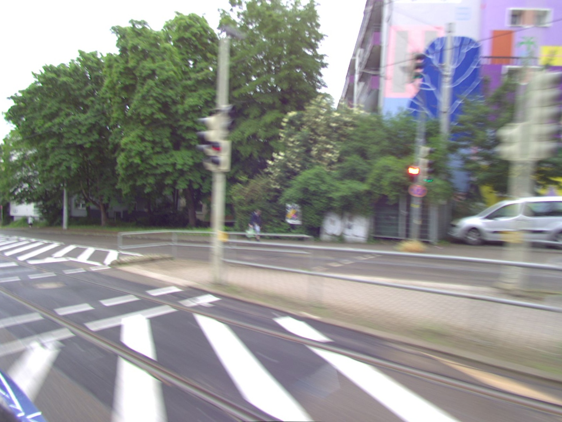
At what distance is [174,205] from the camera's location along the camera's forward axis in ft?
145

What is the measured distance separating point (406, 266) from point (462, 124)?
9.08 m

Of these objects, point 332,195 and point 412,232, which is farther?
point 332,195

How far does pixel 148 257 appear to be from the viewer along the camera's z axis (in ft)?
34.7

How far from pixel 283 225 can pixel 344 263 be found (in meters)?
9.28

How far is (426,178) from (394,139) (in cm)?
419

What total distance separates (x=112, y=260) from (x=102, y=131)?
2481cm

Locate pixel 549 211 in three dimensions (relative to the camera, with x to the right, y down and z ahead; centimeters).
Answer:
(911, 3, 1181)

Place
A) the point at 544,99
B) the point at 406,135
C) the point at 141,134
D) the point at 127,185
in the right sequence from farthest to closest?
the point at 127,185, the point at 141,134, the point at 406,135, the point at 544,99

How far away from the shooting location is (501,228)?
12732 millimetres

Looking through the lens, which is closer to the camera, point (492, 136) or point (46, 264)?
point (46, 264)

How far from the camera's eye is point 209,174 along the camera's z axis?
1073 inches

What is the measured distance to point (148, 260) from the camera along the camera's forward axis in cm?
1060

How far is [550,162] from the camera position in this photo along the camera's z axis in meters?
13.9

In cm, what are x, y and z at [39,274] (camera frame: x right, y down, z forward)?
(-589, 150, 861)

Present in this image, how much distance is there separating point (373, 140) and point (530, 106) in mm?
10422

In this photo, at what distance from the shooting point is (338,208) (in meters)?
16.2

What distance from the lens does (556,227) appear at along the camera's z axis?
1174 cm

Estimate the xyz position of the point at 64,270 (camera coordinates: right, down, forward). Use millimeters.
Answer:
(-5451, 1448, 8863)

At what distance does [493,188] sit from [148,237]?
65.2ft

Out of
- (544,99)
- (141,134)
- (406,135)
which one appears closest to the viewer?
(544,99)

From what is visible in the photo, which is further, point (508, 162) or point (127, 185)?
point (127, 185)

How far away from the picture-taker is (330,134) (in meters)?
18.1
